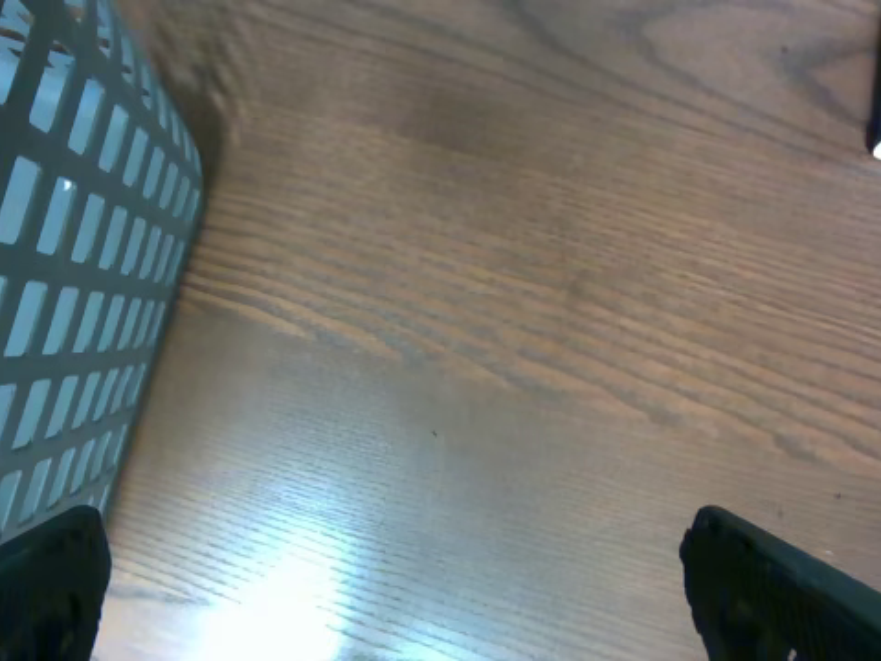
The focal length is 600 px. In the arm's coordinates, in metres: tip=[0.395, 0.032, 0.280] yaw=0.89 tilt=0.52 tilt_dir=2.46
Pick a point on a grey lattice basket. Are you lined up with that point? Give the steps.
Grey lattice basket: at (0, 168)
Where the gripper would land: (386, 413)
Error right in the picture ≈ -0.112 m
Error up in the picture ≈ 0.084 m
Picture right, in the arm's axes = (cos(yaw), sin(yaw)) = (cos(0.89), sin(0.89)) = (0.629, 0.777)
Picture up, in the arm's axes = (-sin(yaw), cos(yaw)) = (-0.777, 0.629)
Move = error right × picture right + error up × picture up = -0.112 × (0.629, 0.777) + 0.084 × (-0.777, 0.629) = (-0.136, -0.034) m
New position = tip + move = (0.395, 0.032) + (-0.136, -0.034) = (0.259, -0.002) m
Length of the move = √((-0.136)² + (-0.034)²) = 0.140 m
Lined up (within 0.02 m)? 0.140 ≥ 0.02, so no
